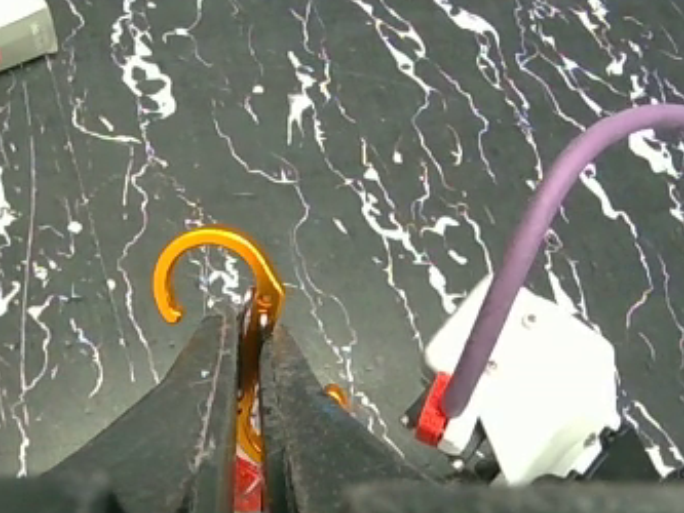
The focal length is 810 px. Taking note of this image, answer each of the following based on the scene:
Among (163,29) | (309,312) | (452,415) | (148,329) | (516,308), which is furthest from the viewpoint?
(163,29)

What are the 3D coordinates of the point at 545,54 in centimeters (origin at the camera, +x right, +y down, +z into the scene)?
(13.2, -13.2, 53.8)

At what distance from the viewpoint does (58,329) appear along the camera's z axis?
383 mm

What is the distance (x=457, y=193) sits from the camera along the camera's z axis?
0.48m

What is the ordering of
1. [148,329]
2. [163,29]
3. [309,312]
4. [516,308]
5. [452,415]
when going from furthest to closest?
[163,29] > [309,312] > [148,329] > [516,308] > [452,415]

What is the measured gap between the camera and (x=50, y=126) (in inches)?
16.56

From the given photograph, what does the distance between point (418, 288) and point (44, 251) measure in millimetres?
199

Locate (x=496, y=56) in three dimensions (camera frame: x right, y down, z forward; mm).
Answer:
(98, -129, 526)

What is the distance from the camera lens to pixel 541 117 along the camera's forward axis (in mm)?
517

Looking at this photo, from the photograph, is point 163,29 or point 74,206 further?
point 163,29

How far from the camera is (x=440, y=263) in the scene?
0.46m

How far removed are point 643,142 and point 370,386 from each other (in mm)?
253

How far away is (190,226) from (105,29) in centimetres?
13.2

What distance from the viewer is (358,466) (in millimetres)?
81

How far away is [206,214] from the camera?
0.43 m

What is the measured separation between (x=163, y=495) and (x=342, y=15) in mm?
468

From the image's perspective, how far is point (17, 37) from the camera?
40.9cm

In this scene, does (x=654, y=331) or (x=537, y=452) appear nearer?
(x=537, y=452)

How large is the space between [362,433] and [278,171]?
1.202 feet

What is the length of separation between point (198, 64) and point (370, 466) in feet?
1.35

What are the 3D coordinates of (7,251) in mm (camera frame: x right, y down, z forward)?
(-168, -2, 389)

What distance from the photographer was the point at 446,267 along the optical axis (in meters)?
0.46

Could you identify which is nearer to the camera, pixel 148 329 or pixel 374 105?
pixel 148 329
